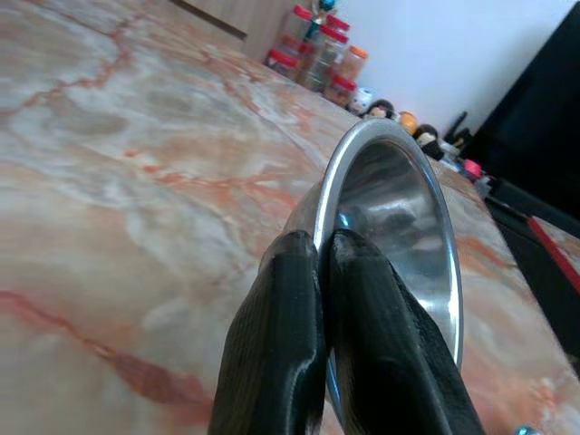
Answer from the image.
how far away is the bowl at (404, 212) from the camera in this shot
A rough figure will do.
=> 184 mm
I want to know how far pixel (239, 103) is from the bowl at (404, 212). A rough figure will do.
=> 411 mm
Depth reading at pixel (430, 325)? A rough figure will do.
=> 67 mm
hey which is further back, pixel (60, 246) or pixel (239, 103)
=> Pixel (239, 103)
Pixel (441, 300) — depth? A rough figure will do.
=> 183 mm
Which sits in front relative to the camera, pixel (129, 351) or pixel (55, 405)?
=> Pixel (55, 405)
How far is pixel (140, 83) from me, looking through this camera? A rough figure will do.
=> 437 mm
